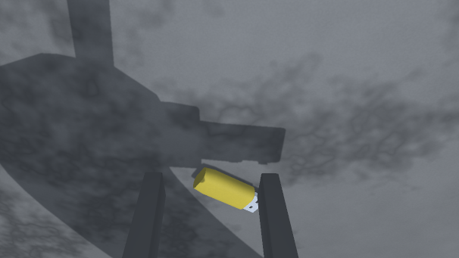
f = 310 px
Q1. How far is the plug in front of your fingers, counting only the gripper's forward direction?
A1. 1.3 centimeters

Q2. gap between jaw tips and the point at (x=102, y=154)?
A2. 6.8 centimeters

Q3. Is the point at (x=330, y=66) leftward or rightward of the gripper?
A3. Right

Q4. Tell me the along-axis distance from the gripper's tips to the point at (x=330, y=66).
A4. 2.5 centimeters

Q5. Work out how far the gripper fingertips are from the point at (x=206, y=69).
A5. 5.3 centimeters

